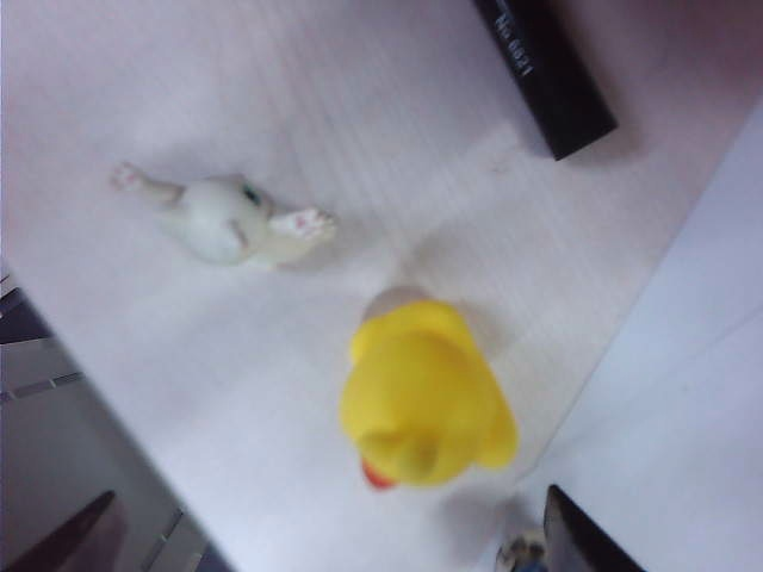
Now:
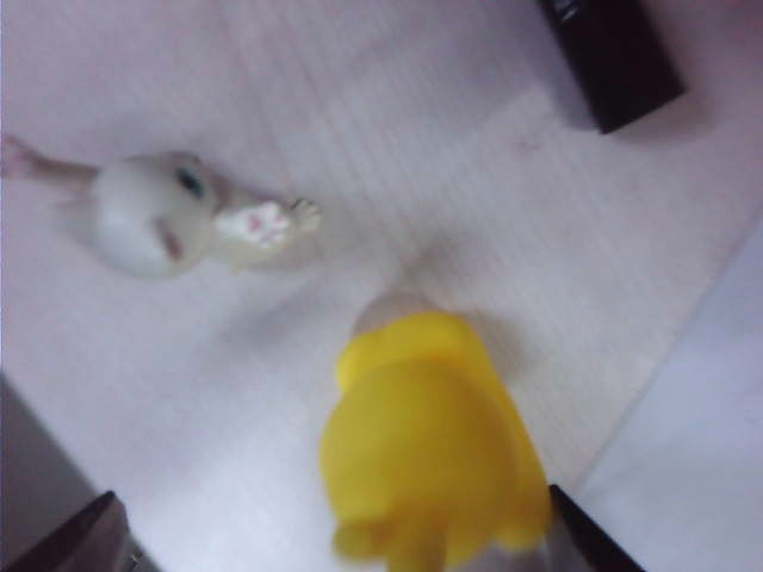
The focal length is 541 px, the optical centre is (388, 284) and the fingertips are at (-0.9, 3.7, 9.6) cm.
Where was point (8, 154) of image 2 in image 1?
[124, 175]
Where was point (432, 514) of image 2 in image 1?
[428, 433]
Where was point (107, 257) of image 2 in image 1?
[192, 249]
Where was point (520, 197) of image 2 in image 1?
[494, 211]
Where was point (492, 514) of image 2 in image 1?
[472, 440]
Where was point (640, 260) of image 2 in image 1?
[590, 260]
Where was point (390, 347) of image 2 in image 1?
[394, 328]
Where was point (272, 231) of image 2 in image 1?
[312, 228]
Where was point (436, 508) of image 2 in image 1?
[431, 430]
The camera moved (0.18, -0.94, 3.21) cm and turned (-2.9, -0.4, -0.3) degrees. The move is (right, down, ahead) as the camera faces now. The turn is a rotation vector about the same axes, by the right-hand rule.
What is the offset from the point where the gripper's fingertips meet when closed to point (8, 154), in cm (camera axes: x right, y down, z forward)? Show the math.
In image 1: (124, 175)
Lens distortion: small
Without the rotation = (124, 175) rotated by (2.9, 0.4, 0.3) degrees = (126, 145)
Shift in x = 126 - 8 = 118 px
Pixels from centre = 126 - 388 = -262 px
Depth = (focal length · move right - pixels from centre · move ahead) / shift = (541 · 0.18 - (-262) · 3.21) / 118 = (97.38 - (-841.02)) / 118 = 938.4 / 118 = 8.0 cm
Right of the camera = (x - centre x) · depth / focal length = (8 - 388) · 8.0 / 541 = -5.6 cm
Down from the camera = (y - centre y) · depth / focal length = (154 - 284) · 8.0 / 541 = -1.9 cm
Offset = (right, down, depth) - fingertips = (-5.6, -1.9, 8.0) - (-0.9, 3.7, 9.6) = (-4.7, -5.6, -1.6) cm
Would the fingertips close on that exact spot? no
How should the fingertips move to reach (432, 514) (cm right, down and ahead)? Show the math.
In image 1: (428, 433)
Lens distortion: small
Without the rotation = (428, 433) rotated by (2.9, 0.4, 0.3) degrees = (431, 404)
Shift in y = 404 - 514 = -110 px
Pixels from centre = 404 - 284 = 120 px
Depth = (focal length · move down - pixels from centre · move ahead) / shift = (541 · (-0.94) - 120 · 3.21) / (-110) = (-508.54 - 385.2) / (-110) = -893.74 / (-110) = 8.1 cm
Right of the camera = (x - centre x) · depth / focal length = (432 - 388) · 8.1 / 541 = 0.7 cm
Down from the camera = (y - centre y) · depth / focal length = (514 - 284) · 8.1 / 541 = 3.4 cm
Offset = (right, down, depth) - fingertips = (0.7, 3.4, 8.1) - (-0.9, 3.7, 9.6) = (1.6, -0.3, -1.5) cm
Would the fingertips close on that exact spot? maybe
